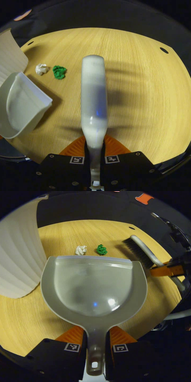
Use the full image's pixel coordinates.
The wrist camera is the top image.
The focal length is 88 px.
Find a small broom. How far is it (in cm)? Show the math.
Location: (93, 95)
Edges: (81, 123), (107, 122)
Size in the image = sqrt((107 - 81)^2 + (123 - 122)^2) = 26 px
Physical size: about 3.1 cm
Distance = focal length * physical size / size in the image = 88 * 3.1 / 26 = 10.5 cm
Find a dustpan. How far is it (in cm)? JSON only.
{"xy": [19, 106], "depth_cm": 19.7}
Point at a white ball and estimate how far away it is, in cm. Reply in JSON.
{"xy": [41, 69], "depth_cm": 20.0}
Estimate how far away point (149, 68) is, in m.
0.188
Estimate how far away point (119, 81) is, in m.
0.185
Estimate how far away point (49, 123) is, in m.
0.175
